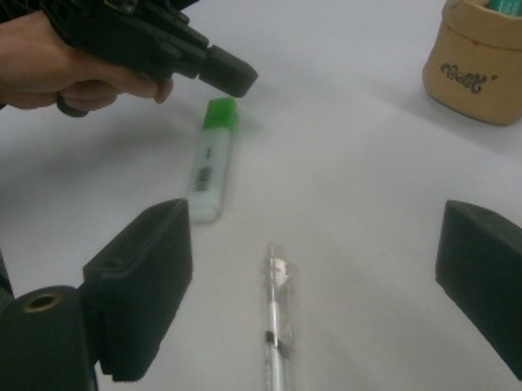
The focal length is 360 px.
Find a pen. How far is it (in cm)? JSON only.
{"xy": [278, 282], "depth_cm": 20.3}
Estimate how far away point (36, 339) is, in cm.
5.2
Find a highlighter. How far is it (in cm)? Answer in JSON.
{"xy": [209, 175], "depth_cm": 24.9}
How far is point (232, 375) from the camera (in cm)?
17.7
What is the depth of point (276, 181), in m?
0.253
